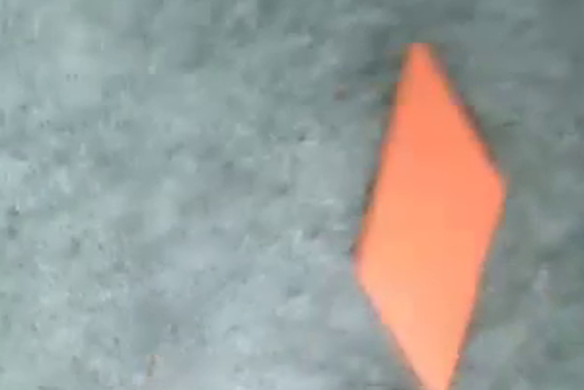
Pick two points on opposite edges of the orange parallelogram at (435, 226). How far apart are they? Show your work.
Real size ≈ 2.6 cm
Edge pixels: (369, 209), (489, 240)
Size in the image = √((489 − 369)² + (240 − 209)²) = 124 px
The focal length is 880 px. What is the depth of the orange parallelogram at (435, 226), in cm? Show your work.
Distance = focal length × real size / size in the image = 880 × 2.6 / 124 = 18.5 cm
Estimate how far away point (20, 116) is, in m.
0.191
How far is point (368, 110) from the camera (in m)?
0.181
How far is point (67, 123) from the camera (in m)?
0.190
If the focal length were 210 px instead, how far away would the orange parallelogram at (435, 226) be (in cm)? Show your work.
Distance = focal length × real size / size in the image = 210 × 2.6 / 124 = 4.4 cm
